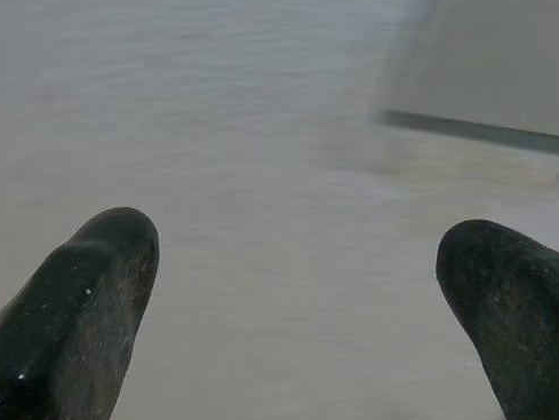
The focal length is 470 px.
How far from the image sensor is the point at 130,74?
5.27 inches

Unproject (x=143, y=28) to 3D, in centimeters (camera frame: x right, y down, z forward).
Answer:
(-3.8, -5.1, 12.7)

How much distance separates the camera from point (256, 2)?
0.126 metres

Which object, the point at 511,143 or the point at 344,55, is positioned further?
the point at 511,143

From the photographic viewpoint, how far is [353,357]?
8.97 inches

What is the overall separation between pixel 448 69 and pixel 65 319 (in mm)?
128

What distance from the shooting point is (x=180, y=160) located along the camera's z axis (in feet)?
0.503

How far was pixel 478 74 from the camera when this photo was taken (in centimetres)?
14.4

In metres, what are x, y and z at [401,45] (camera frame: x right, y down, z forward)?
(0.036, -0.049, 0.137)

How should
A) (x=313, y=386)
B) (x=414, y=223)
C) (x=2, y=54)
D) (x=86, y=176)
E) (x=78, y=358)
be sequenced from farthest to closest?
1. (x=313, y=386)
2. (x=414, y=223)
3. (x=86, y=176)
4. (x=2, y=54)
5. (x=78, y=358)

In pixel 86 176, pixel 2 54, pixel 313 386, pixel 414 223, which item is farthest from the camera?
pixel 313 386

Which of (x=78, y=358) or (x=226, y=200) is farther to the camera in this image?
(x=226, y=200)

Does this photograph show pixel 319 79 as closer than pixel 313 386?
Yes

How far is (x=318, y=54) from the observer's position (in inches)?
5.38

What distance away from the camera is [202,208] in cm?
16.6

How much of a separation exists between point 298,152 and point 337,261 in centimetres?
5.5

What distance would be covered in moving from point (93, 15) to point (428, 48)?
3.78 inches

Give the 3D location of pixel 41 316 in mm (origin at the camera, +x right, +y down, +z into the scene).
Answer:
(-31, 14, 60)

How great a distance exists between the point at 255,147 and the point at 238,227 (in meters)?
0.034

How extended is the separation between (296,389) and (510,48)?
0.183 m

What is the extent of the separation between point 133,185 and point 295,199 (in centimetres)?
5.7

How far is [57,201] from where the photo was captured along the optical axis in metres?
0.156

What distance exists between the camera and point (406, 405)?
0.260m
